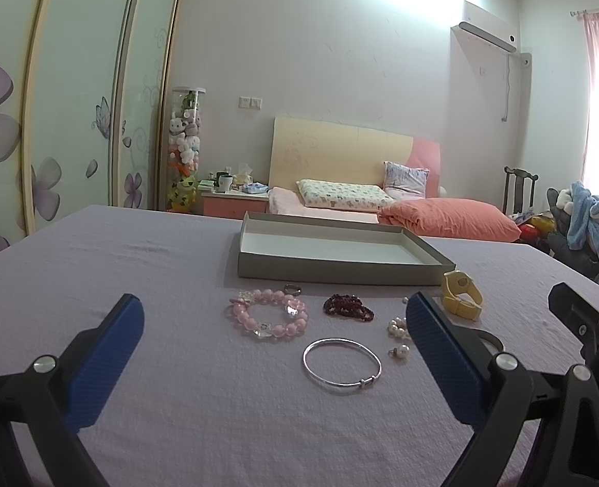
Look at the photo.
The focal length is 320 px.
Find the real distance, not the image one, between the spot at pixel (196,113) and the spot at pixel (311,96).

As the crow flies, the spot at pixel (196,113) to the spot at pixel (311,96) is 3.0 feet.

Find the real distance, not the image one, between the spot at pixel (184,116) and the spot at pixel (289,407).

As the crow flies, the spot at pixel (184,116) to the spot at pixel (289,407) is 7.2 feet.

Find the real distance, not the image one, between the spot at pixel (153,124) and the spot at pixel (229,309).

As the crow flies, the spot at pixel (153,124) to the spot at pixel (229,309) is 6.9 feet.

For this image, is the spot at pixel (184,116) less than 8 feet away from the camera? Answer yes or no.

yes

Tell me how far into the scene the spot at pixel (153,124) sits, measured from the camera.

The spot at pixel (153,124) has a depth from the camera of 6.5 feet.

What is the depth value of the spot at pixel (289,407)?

In camera coordinates, the spot at pixel (289,407) has a depth of 0.7 feet.

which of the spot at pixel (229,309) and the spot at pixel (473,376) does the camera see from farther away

In this photo, of the spot at pixel (229,309) and the spot at pixel (473,376), the more distant one is the spot at pixel (229,309).

